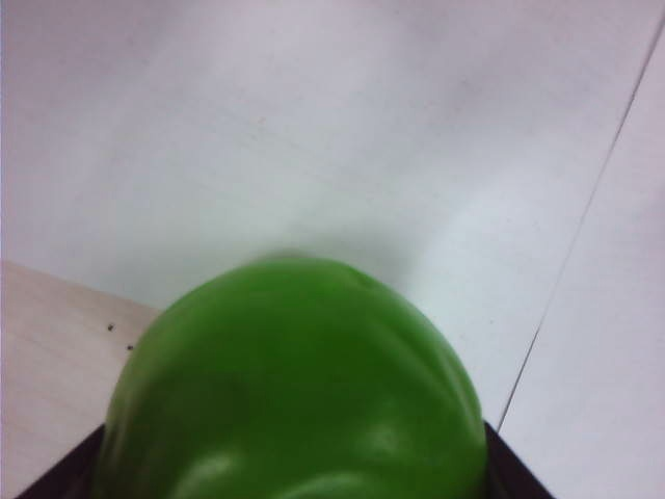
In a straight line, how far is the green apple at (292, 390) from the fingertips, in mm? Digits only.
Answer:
25
